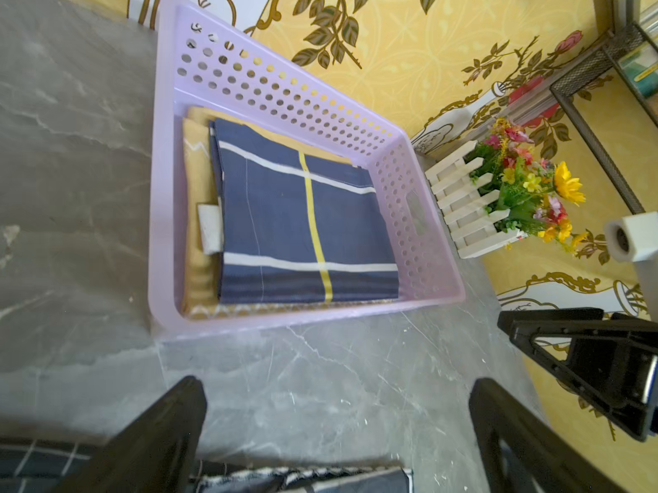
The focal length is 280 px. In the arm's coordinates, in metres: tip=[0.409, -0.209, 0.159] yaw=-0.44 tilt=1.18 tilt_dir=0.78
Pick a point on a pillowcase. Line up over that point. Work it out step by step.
Pillowcase: pixel (298, 217)
Spot straight below the gripper: (191, 413)
Error right in the image ≈ 0.053 m
Error up in the image ≈ 0.163 m
Image right, in the arm's axes = (cos(yaw), sin(yaw)) = (cos(-0.44), sin(-0.44)) = (0.905, -0.426)
Image up, in the arm's axes = (-sin(yaw), cos(yaw)) = (0.426, 0.905)
Move = error right × image right + error up × image up = 0.053 × (0.905, -0.426) + 0.163 × (0.426, 0.905) = (0.117, 0.125) m
Goal = tip + move = (0.409, -0.209) + (0.117, 0.125) = (0.526, -0.084) m
Length of the move = √(0.117² + 0.125²) = 0.171 m
Lined up to begin with (within 0.02 m)? 0.171 ≥ 0.02, so no
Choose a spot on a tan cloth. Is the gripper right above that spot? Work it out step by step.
Tan cloth: pixel (197, 172)
Spot straight below the gripper: (191, 413)
Error right in the image ≈ -0.047 m (measured in the arm's xy plane; from this camera angle, the point appears right of the landing spot)
Error up in the image ≈ 0.163 m
Image right, in the arm's axes = (cos(yaw), sin(yaw)) = (cos(-0.44), sin(-0.44)) = (0.905, -0.426)
Image up, in the arm's axes = (-sin(yaw), cos(yaw)) = (0.426, 0.905)
Move = error right × image right + error up × image up = -0.047 × (0.905, -0.426) + 0.163 × (0.426, 0.905) = (0.027, 0.168) m
Goal = tip + move = (0.409, -0.209) + (0.027, 0.168) = (0.436, -0.041) m
Length of the move = √(0.027² + 0.168²) = 0.170 m
Lined up (within 0.02 m)? 0.170 ≥ 0.02, so no
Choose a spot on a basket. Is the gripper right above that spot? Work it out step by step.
Basket: pixel (164, 208)
Spot straight below the gripper: (191, 413)
Error right in the image ≈ -0.063 m
Error up in the image ≈ 0.086 m
Image right, in the arm's axes = (cos(yaw), sin(yaw)) = (cos(-0.44), sin(-0.44)) = (0.905, -0.426)
Image up, in the arm's axes = (-sin(yaw), cos(yaw)) = (0.426, 0.905)
Move = error right × image right + error up × image up = -0.063 × (0.905, -0.426) + 0.086 × (0.426, 0.905) = (-0.020, 0.105) m
Goal = tip + move = (0.409, -0.209) + (-0.020, 0.105) = (0.389, -0.104) m
Length of the move = √((-0.020)² + 0.105²) = 0.107 m
Lined up (within 0.02 m)? 0.107 ≥ 0.02, so no
